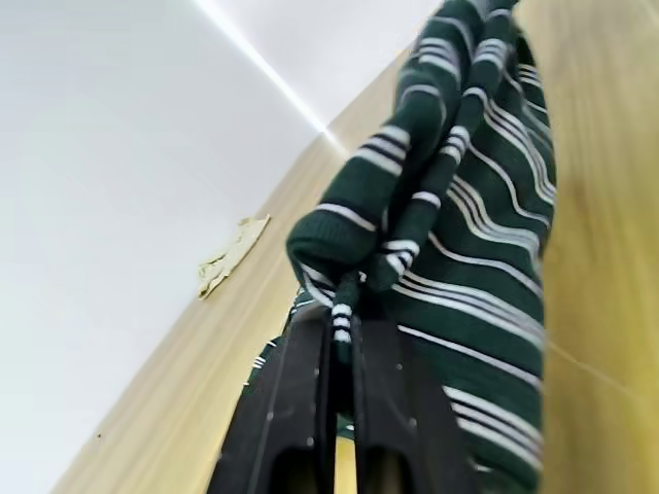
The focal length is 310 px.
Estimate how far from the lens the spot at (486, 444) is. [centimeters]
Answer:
8.8 cm
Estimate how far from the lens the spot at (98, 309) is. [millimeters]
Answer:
594 mm
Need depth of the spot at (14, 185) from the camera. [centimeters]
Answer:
53.8 cm
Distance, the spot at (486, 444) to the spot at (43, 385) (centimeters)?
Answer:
71.1 cm
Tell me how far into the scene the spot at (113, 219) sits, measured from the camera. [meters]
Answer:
0.633 m
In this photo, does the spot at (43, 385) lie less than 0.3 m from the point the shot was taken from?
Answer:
no
